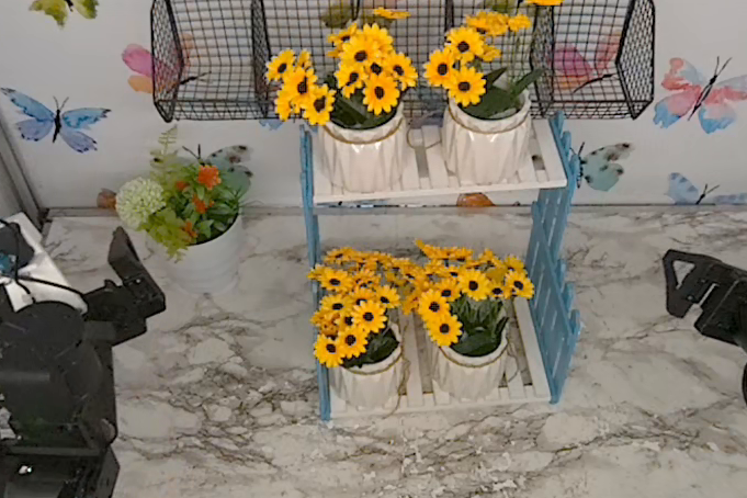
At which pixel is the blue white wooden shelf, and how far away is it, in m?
(515, 222), 1.223 m
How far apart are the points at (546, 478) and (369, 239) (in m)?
0.435
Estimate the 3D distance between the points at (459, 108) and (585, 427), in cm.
42.6
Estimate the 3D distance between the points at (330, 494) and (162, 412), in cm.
23.8
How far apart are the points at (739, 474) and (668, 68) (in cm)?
52.5
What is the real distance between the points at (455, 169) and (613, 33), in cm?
29.5
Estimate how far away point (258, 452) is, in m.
0.984
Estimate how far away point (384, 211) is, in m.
1.265
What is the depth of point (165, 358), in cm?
107.4
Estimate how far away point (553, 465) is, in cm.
97.4
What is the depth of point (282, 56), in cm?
77.2
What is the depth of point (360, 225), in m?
1.240
